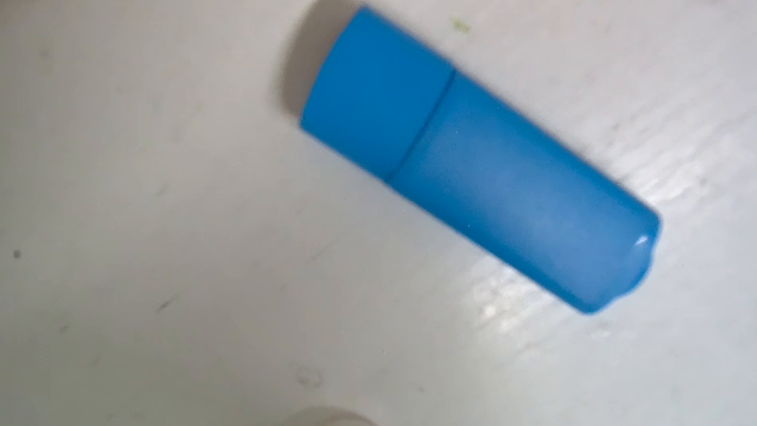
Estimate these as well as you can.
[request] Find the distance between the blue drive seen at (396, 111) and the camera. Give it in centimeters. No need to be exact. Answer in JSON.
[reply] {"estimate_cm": 6}
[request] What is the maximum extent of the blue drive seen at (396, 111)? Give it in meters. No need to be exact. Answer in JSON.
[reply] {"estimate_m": 0.05}
